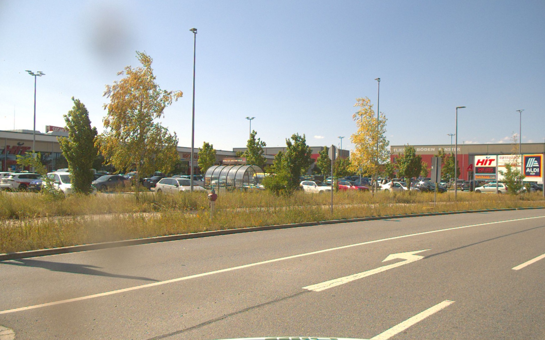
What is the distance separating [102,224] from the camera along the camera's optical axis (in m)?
10.4

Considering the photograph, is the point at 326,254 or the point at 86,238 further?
the point at 86,238

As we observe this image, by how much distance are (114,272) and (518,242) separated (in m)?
9.14

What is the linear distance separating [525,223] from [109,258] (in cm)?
1386

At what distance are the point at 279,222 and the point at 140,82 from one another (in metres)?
8.90

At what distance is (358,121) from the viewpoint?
32.8m

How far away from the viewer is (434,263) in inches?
318

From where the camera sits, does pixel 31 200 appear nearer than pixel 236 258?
No

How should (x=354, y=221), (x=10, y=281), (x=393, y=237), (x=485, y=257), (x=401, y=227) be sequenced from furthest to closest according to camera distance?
1. (x=354, y=221)
2. (x=401, y=227)
3. (x=393, y=237)
4. (x=485, y=257)
5. (x=10, y=281)

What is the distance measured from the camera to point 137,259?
8199mm

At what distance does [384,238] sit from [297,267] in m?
4.48

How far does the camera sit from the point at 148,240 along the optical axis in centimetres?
1054

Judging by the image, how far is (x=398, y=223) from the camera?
51.6ft

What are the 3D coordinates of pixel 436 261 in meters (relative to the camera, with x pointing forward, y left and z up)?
(8.23, -2.87, -1.62)

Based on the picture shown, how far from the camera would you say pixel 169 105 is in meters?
20.1

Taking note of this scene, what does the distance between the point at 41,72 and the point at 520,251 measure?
43.9 m

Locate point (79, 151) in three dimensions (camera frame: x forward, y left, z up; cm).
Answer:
(2287, 985, 76)

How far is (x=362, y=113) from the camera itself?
32695 mm

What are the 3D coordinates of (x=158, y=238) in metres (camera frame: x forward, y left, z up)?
(10.78, 2.79, -1.60)

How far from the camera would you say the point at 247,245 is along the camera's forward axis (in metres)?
9.99

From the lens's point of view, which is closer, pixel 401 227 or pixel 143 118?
pixel 401 227

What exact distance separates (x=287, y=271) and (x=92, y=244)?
178 inches

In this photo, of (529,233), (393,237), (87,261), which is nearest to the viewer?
(87,261)
